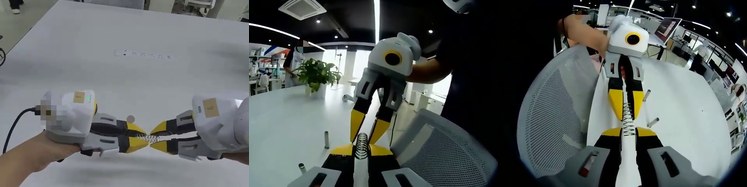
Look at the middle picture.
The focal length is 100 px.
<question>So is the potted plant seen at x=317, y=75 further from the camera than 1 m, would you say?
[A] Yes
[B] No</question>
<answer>B</answer>
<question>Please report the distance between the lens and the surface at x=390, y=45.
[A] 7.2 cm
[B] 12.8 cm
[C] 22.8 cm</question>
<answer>B</answer>
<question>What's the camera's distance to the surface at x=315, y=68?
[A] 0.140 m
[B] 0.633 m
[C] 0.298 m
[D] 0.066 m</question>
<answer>B</answer>
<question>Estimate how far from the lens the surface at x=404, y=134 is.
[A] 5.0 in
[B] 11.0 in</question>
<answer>B</answer>
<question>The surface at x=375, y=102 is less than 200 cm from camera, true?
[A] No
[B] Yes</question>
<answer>B</answer>
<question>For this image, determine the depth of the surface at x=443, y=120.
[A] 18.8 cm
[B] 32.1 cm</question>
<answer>A</answer>
